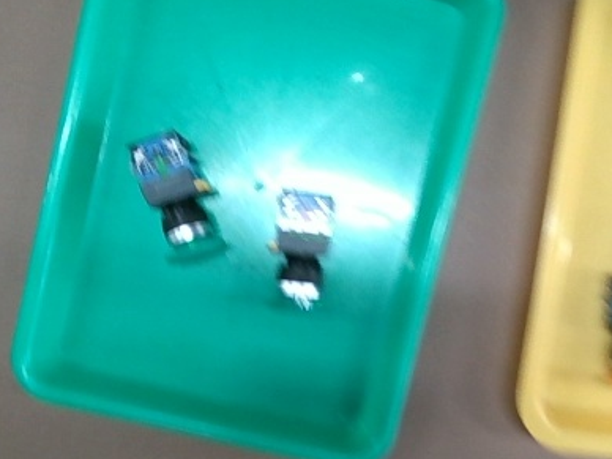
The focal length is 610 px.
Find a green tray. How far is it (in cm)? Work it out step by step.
Location: (317, 51)
Edge pixels: (59, 132), (450, 220)
Apparent span = √((450 − 59)² + (220 − 132)²) = 401 px
Actual span ≈ 25.1 cm
Distance = focal length × actual span / apparent span = 610 × 25.1 / 401 = 38.2 cm
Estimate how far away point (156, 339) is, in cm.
41.5
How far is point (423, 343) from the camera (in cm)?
42.5
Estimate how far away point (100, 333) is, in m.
0.412
